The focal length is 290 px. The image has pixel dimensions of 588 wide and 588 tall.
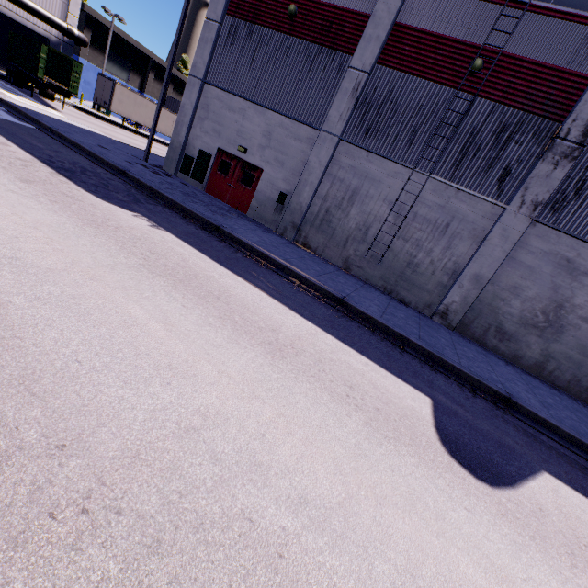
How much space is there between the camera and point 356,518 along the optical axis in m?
2.95

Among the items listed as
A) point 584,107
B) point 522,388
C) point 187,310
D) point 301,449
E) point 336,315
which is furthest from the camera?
point 584,107

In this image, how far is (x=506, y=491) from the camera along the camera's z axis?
4.45 m

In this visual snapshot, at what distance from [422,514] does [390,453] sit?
771 mm

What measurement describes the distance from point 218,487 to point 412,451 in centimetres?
300

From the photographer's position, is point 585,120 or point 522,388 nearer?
point 522,388

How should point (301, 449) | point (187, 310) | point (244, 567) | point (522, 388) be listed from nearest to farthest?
1. point (244, 567)
2. point (301, 449)
3. point (187, 310)
4. point (522, 388)

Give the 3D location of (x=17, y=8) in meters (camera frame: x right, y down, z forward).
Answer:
(-24.14, -24.94, 25.70)

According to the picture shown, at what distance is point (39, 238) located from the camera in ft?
16.4

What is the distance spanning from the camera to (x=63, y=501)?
6.81 ft

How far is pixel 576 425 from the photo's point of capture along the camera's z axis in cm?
795

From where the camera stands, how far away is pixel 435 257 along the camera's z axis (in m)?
12.0

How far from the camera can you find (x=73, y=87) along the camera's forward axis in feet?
67.8

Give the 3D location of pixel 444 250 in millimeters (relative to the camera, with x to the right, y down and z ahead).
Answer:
(6055, -1759, 11852)

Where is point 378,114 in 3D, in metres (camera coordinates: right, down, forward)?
(3.46, -7.38, 12.09)

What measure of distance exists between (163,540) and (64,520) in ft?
2.21

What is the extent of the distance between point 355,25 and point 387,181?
638cm

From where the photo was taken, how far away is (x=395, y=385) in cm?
596

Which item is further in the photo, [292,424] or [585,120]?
[585,120]

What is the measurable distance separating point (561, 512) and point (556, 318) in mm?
8580

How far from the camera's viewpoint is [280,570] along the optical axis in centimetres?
228

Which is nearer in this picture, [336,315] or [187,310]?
[187,310]

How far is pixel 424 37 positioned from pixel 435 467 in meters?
14.3
